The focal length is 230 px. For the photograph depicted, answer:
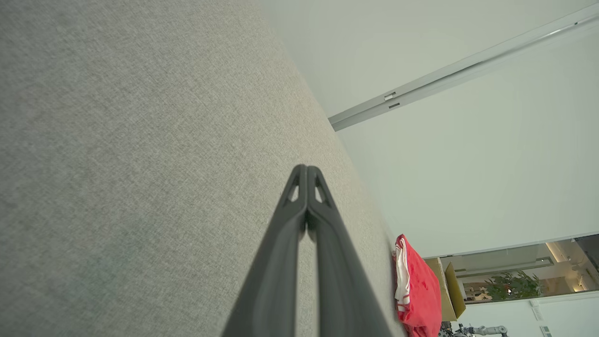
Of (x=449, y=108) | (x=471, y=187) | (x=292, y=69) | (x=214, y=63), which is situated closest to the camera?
(x=214, y=63)

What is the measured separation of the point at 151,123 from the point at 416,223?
3.770 feet

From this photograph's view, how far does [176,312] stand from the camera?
129mm

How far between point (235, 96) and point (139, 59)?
3.27 inches

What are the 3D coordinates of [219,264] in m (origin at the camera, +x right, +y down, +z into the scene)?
(-0.056, 0.071, 0.157)

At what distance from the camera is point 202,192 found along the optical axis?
6.28 inches

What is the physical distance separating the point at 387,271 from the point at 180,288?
16.85 inches

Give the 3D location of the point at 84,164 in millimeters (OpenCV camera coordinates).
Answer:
(-108, 1, 109)

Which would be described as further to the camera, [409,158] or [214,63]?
[409,158]

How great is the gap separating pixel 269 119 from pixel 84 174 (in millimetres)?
170

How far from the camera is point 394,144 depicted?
0.830m

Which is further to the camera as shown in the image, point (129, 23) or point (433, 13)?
point (433, 13)

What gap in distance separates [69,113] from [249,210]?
0.419 feet

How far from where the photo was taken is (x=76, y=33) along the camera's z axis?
4.62 inches

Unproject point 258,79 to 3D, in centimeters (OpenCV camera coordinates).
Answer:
(-4.7, -9.5, 26.0)

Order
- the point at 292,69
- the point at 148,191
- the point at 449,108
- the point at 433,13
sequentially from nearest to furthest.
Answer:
the point at 148,191, the point at 292,69, the point at 433,13, the point at 449,108

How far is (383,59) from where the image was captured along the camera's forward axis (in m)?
0.651

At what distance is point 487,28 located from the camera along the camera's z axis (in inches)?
22.10

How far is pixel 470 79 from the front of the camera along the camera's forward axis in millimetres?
651

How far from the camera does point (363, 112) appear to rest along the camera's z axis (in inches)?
30.52

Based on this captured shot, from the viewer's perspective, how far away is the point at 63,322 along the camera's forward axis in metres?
0.091

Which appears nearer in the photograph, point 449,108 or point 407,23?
point 407,23

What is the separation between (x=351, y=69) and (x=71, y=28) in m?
0.665
